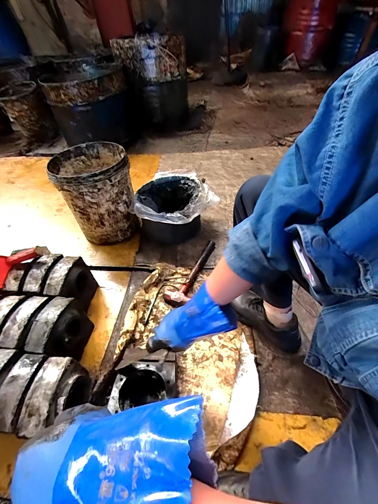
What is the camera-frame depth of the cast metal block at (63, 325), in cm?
69.3
